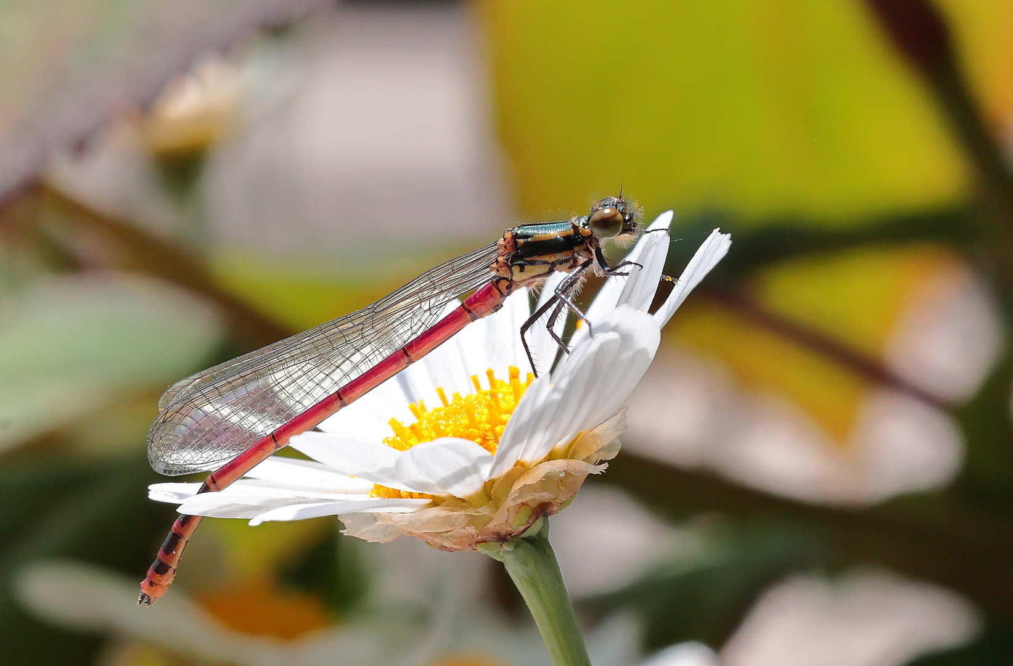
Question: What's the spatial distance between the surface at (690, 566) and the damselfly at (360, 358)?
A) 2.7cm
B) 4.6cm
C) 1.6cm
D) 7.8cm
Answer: A

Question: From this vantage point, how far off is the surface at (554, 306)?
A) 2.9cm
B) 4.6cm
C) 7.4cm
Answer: C

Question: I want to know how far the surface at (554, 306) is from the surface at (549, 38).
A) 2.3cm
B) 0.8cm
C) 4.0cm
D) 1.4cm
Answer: C

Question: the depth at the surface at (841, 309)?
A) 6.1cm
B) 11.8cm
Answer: B

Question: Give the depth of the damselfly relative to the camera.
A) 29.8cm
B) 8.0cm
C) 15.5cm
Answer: B

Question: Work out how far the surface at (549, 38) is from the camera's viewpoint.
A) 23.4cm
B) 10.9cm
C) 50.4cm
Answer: B

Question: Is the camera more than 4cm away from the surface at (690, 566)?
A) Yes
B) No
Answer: A

